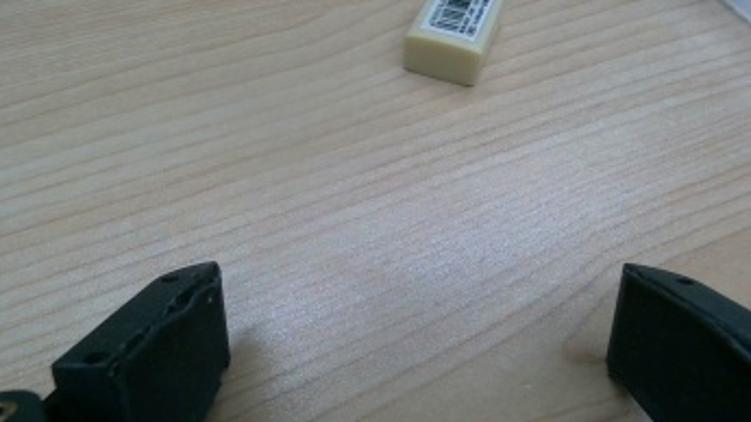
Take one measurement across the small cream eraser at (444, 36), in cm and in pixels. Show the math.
Real size ≈ 2.3 cm
Edge pixels: (409, 30), (491, 44)
Apparent size = √((491 − 409)² + (44 − 30)²) = 83 px
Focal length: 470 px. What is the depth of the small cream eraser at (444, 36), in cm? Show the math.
Distance from the camera = focal length × real size ÷ apparent size = 470 × 2.3 ÷ 83 = 13.0 cm
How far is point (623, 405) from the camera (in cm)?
9.8
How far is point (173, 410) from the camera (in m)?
0.07
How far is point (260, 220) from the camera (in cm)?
11.9
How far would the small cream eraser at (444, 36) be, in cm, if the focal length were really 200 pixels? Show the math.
Distance from the camera = focal length × real size ÷ apparent size = 200 × 2.3 ÷ 83 = 5.5 cm
